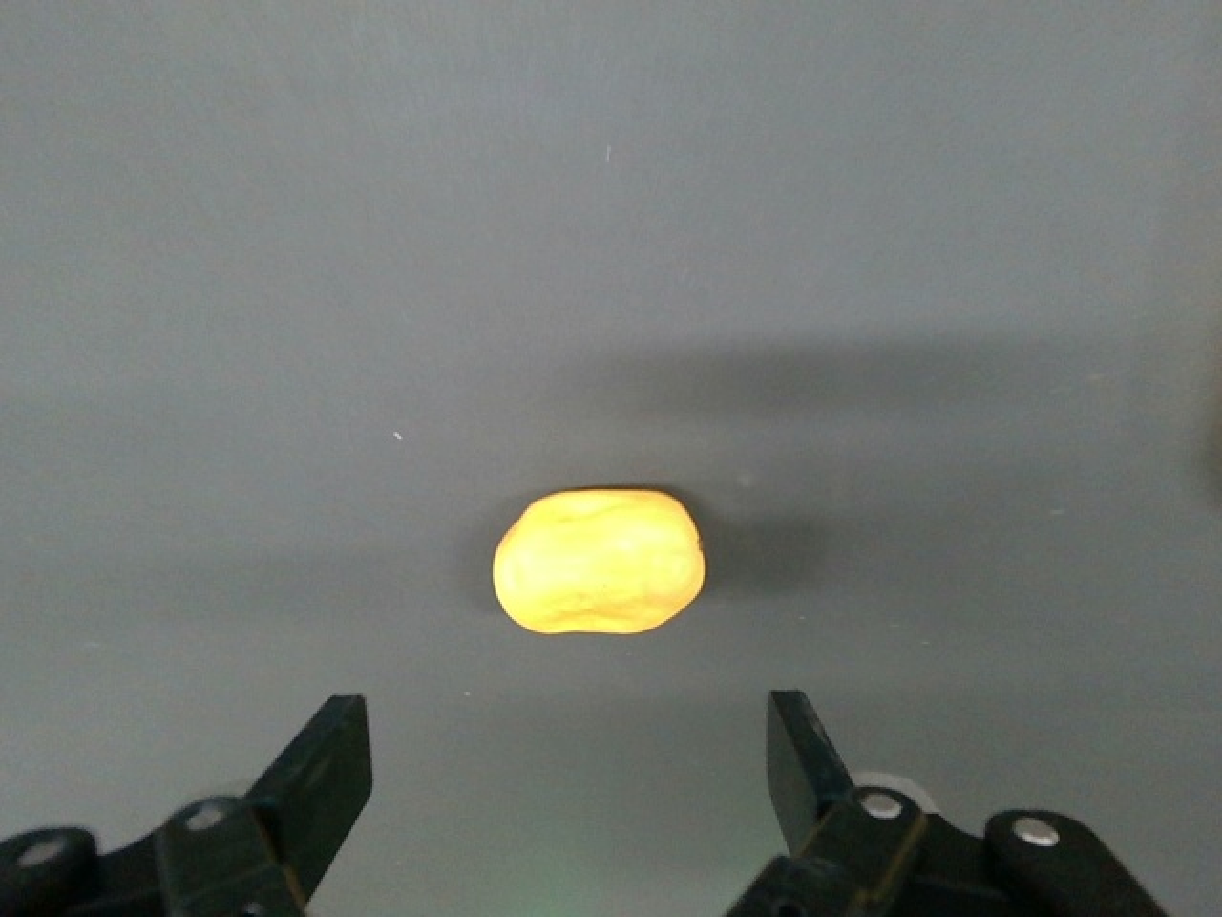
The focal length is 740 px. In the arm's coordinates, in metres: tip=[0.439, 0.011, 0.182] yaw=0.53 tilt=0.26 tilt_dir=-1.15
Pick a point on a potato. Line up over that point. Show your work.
Potato: pixel (598, 560)
Spot straight below the gripper: (604, 462)
Offset right in the picture: about -0.002 m
Offset up in the picture: about -0.025 m
Picture right, in the arm's axes = (cos(yaw), sin(yaw)) = (cos(0.53), sin(0.53)) = (0.863, 0.506)
Picture up, in the arm's axes = (-sin(yaw), cos(yaw)) = (-0.506, 0.863)
Move = offset right * picture right + offset up * picture up = -0.002 * (0.863, 0.506) + (-0.025) * (-0.506, 0.863) = (0.011, -0.023) m
Goal = tip + move = (0.439, 0.011) + (0.011, -0.023) = (0.450, -0.012) m
Length of the move = sqrt(0.011^2 + (-0.023)^2) = 0.025 m
Lined up before the move (within 0.02 m)? 0.025 >= 0.02, so no
